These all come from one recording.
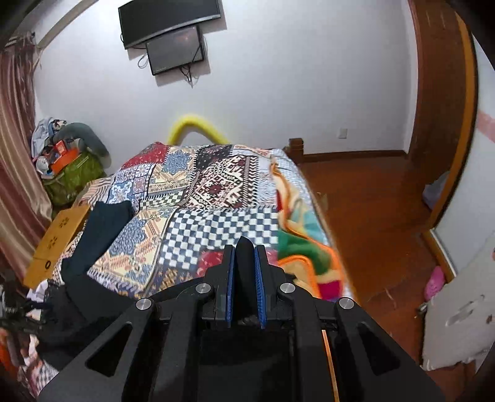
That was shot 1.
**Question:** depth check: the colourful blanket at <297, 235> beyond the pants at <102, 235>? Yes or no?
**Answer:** no

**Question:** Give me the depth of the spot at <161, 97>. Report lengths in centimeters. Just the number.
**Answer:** 120.9

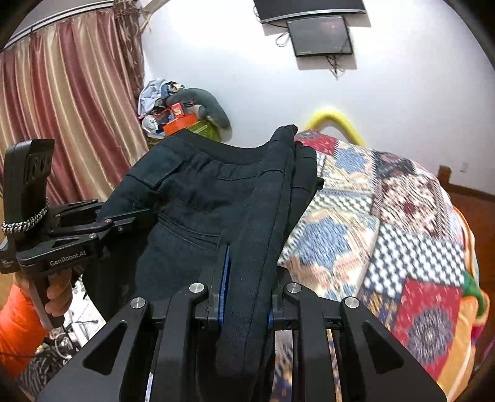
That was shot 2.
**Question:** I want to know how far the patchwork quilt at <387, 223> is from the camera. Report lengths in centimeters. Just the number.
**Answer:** 32.9

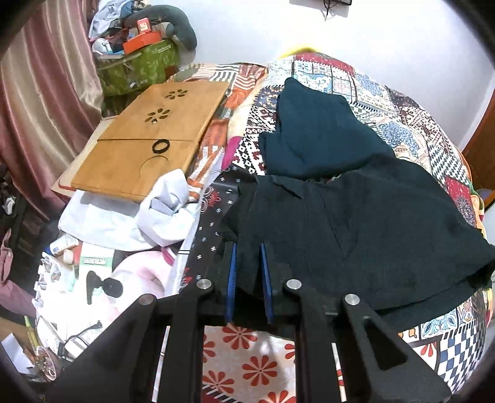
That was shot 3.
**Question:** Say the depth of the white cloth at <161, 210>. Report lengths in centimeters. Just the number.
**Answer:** 29.1

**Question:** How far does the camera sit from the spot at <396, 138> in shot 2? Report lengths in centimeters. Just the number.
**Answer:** 97.9

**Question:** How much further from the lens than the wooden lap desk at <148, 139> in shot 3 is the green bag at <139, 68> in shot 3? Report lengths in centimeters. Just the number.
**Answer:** 47.1

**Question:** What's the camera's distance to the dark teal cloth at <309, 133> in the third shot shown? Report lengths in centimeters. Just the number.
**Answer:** 35.0

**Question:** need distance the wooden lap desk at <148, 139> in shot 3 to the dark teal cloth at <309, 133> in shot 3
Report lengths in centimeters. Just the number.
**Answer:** 36.6

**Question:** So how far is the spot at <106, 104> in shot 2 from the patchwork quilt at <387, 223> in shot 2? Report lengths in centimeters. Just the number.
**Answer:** 201.7

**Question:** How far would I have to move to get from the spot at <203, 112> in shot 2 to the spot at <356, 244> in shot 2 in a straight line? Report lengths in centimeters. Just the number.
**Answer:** 153.0

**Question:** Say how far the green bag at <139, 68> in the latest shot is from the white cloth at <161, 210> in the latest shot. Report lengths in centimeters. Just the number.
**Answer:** 119.3

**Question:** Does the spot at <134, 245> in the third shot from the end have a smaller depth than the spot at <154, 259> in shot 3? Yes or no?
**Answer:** no

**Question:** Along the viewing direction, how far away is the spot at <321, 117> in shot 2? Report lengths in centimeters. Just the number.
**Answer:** 118.7

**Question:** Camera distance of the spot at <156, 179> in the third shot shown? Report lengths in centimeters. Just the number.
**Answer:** 33.6

